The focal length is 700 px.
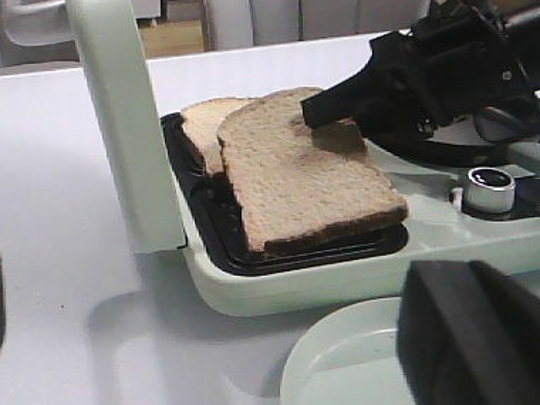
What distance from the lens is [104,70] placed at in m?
0.32

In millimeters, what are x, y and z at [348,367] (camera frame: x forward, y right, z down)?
(449, 48, 100)

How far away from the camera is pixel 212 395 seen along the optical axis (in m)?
0.43

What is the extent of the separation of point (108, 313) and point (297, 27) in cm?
107.8

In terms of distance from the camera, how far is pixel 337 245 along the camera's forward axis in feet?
1.53

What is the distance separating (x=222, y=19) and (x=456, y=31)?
0.92 meters

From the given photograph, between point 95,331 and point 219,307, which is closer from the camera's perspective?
point 219,307

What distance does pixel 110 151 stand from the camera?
36.1 centimetres

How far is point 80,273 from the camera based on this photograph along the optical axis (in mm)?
523

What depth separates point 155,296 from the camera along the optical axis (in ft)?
1.65

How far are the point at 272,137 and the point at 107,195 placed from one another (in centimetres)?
18.9

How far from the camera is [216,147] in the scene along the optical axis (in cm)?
54.9

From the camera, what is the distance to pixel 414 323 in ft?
0.35

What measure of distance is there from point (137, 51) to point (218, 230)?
192 millimetres

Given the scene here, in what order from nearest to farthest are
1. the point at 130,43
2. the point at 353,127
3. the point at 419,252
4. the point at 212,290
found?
the point at 130,43
the point at 212,290
the point at 419,252
the point at 353,127

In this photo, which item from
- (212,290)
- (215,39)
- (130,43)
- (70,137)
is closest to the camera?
(130,43)

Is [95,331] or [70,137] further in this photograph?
[70,137]

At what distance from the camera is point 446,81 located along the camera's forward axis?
455 mm

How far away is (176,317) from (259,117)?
0.523ft

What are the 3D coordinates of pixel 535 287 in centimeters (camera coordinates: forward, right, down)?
(53.3, 18.9, 6.0)

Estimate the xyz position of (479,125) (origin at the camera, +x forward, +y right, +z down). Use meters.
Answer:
(0.541, 0.157, -0.059)

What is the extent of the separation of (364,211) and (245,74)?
0.45 metres

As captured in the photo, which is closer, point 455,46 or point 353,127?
point 455,46
